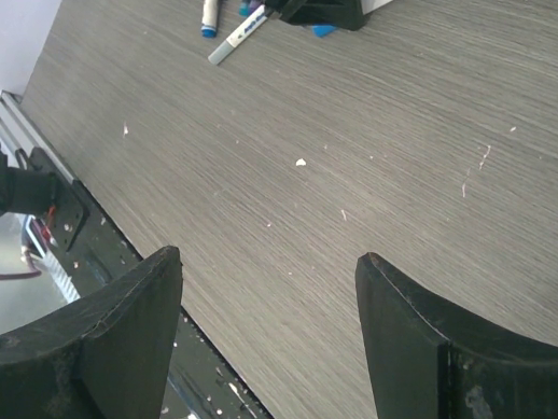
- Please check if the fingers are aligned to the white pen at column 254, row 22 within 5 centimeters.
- No
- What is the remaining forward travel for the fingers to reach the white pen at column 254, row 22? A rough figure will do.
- Around 35 centimeters
